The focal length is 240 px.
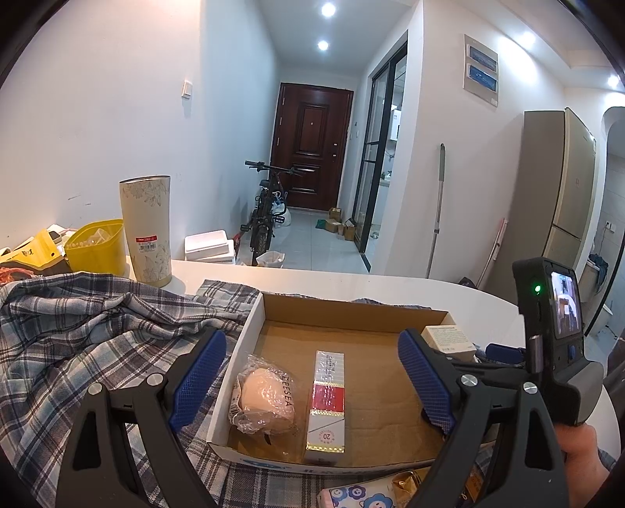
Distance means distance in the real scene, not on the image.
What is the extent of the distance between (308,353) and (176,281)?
0.251 metres

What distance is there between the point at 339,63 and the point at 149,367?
3.877 m

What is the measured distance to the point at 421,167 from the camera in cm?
125.8

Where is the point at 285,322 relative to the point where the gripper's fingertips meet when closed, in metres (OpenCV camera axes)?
(-0.032, 0.037, 0.155)

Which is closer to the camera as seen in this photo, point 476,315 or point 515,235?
point 476,315

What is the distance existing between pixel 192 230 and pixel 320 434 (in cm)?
147.2

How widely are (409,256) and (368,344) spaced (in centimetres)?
135.7

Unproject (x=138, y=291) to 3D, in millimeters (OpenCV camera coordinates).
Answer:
(-221, 35, 247)

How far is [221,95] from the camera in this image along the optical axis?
1278mm

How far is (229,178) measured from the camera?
6.321ft

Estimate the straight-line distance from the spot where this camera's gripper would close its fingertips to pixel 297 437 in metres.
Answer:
0.112

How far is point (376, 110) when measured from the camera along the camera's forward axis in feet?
7.623

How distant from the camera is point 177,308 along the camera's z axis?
26.1 centimetres

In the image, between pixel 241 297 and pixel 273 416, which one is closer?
pixel 273 416

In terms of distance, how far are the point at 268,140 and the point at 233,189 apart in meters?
1.617

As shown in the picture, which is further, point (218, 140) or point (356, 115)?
point (356, 115)

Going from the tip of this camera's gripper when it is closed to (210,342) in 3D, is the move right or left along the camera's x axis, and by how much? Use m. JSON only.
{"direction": "left", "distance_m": 0.046}

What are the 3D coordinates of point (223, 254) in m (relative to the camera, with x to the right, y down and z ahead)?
(-0.484, -0.048, 1.253)

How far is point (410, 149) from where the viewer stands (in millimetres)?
1234

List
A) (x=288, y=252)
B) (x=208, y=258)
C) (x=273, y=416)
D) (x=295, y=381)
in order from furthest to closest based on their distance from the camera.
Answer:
(x=288, y=252) > (x=208, y=258) > (x=295, y=381) > (x=273, y=416)

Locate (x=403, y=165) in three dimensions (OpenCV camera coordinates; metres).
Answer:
(0.575, -0.620, 1.344)

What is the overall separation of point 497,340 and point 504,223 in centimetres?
161.8

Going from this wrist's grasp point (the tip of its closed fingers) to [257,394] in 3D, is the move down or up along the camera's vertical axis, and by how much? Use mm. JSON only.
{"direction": "down", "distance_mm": 59}

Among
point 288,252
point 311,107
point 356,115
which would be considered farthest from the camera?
point 311,107

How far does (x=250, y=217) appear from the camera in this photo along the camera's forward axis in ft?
9.776

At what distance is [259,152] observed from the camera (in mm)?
2816

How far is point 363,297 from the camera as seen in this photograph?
1.277ft
